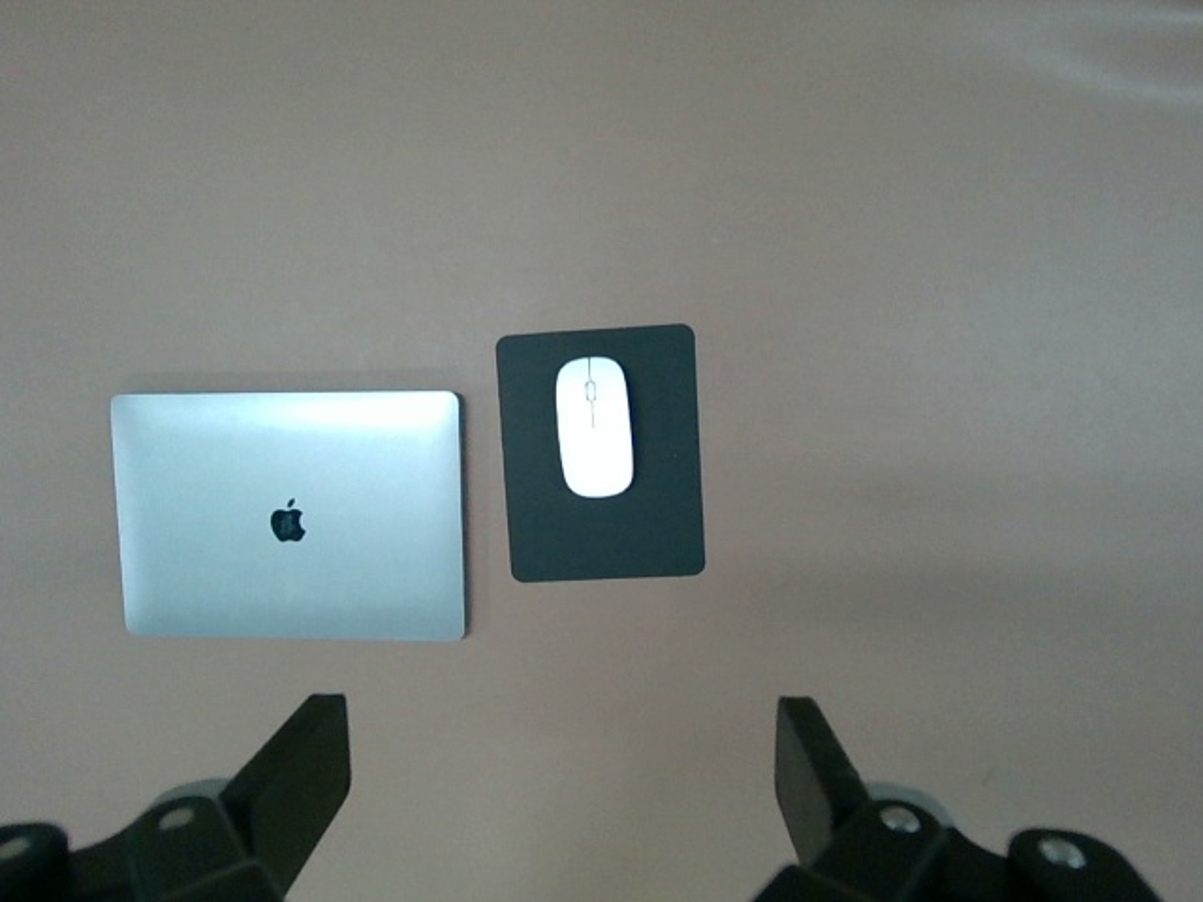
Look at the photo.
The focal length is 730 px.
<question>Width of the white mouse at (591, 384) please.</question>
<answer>It measures about 5.7 cm.</answer>
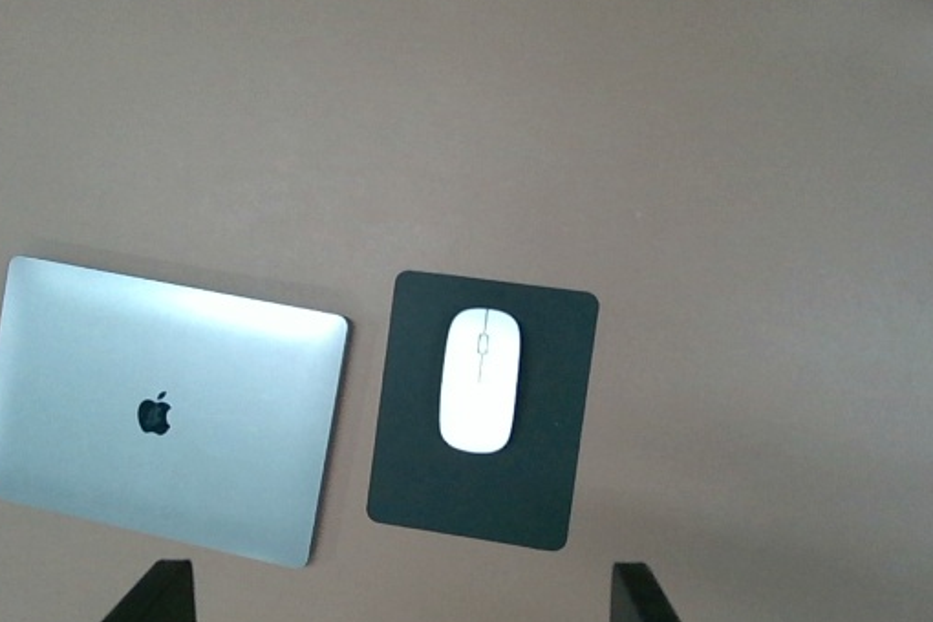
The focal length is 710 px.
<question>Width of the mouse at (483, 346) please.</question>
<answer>It measures about 5.8 cm.</answer>
